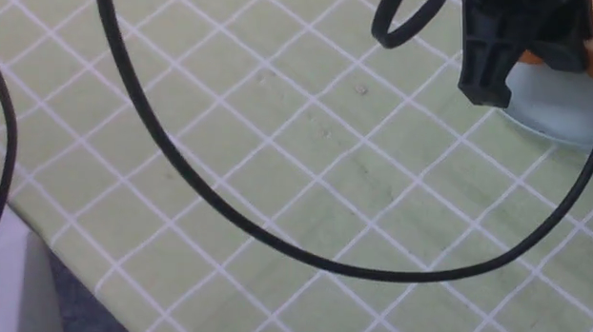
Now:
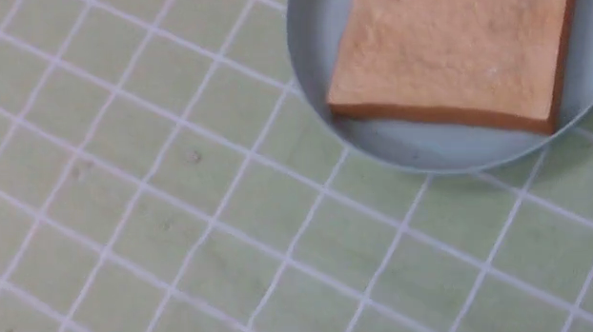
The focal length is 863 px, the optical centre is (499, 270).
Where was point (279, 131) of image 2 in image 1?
[438, 87]
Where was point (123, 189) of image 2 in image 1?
[295, 98]
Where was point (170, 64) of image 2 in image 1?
[363, 19]
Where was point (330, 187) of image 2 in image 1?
[467, 138]
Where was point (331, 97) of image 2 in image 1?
hidden
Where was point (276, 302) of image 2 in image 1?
[401, 209]
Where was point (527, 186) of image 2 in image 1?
out of view
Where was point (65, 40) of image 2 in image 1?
out of view
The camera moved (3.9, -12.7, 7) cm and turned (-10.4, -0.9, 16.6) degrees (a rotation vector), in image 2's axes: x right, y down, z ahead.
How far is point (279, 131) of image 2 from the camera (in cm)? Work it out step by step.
In image 1: (438, 87)
Lens distortion: small
Corrected for the turn = (438, 87) rotated by (10.4, 0.9, -16.6) degrees = (373, -57)
Parallax in y = -57 - 131 = -188 px
Pixels from centre = -57 - 270 = -327 px
Depth = (focal length * move down - pixels from centre * move ahead) / parallax = (863 * (-12.7) - (-327) * 7) / (-188) = (-10960.1 - (-2289)) / (-188) = -8671.1 / (-188) = 46.1 cm
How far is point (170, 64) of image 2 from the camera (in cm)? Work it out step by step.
In image 1: (363, 19)
Lens distortion: small
Corrected for the turn = (363, 19) rotated by (10.4, 0.9, -16.6) degrees = (274, -107)
Parallax in y = -107 - 64 = -171 px
Pixels from centre = -107 - 270 = -377 px
Depth = (focal length * move down - pixels from centre * move ahead) / parallax = (863 * (-12.7) - (-377) * 7) / (-171) = (-10960.1 - (-2639)) / (-171) = -8321.1 / (-171) = 48.7 cm
